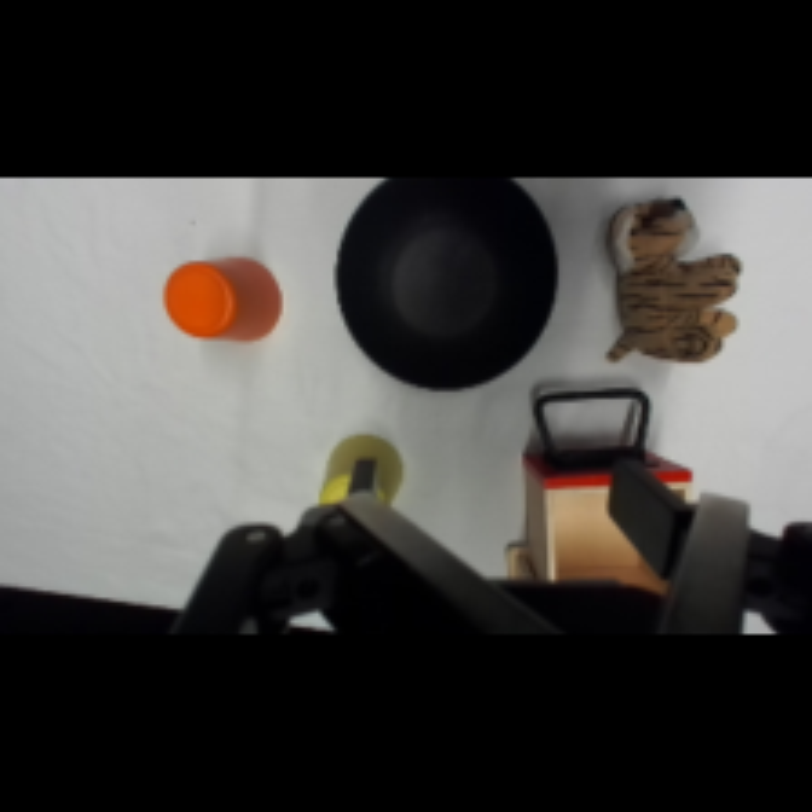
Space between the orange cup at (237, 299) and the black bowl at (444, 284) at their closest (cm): 6.8 centimetres
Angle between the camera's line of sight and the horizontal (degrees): 77°
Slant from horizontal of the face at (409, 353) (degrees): 59°
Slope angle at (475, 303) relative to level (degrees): 2°
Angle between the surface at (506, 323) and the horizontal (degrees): 57°
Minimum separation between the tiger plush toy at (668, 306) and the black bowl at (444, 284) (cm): 5.7 centimetres
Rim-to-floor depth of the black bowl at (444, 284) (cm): 5.4 centimetres
